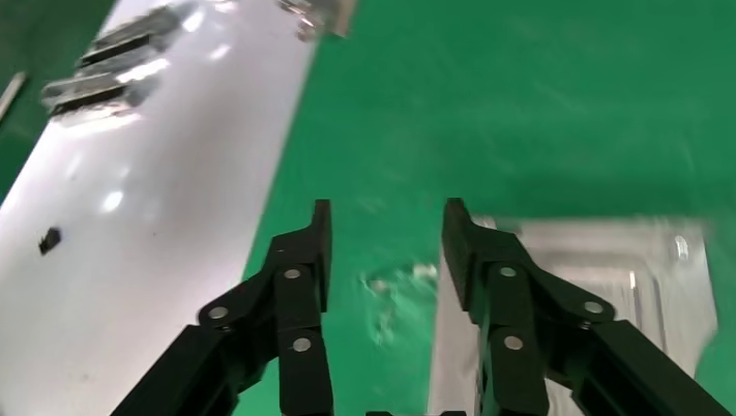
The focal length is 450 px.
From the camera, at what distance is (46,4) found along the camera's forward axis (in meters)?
2.649

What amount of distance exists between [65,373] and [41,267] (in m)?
0.140

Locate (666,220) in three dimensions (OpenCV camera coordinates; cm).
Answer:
(13.9, 0.6, 21.3)

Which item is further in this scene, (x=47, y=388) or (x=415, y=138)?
(x=47, y=388)

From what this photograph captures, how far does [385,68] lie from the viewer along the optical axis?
12.18 inches

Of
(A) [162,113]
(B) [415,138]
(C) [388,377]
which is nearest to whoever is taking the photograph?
(C) [388,377]

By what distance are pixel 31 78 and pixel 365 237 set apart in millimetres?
2863

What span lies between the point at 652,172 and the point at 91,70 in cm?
66.4

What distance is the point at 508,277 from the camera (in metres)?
0.115

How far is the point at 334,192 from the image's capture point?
0.274 metres

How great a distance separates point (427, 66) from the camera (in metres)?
0.299

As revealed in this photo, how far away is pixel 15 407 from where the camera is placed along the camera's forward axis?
1.419 feet

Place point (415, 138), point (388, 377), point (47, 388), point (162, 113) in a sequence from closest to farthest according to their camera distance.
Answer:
point (388, 377)
point (415, 138)
point (47, 388)
point (162, 113)

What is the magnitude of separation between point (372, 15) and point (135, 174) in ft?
1.108

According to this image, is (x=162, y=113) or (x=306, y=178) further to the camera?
(x=162, y=113)

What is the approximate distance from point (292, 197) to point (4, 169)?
2504mm

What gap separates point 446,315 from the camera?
8.63 inches

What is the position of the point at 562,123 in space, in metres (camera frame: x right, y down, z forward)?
(0.108, -0.047, 0.252)

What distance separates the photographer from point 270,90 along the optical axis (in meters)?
0.499

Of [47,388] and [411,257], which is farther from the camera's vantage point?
[47,388]

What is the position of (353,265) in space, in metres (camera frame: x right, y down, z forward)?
(-0.008, 0.032, 0.249)

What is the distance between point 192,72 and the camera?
553 millimetres

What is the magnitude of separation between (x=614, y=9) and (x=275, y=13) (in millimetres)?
408
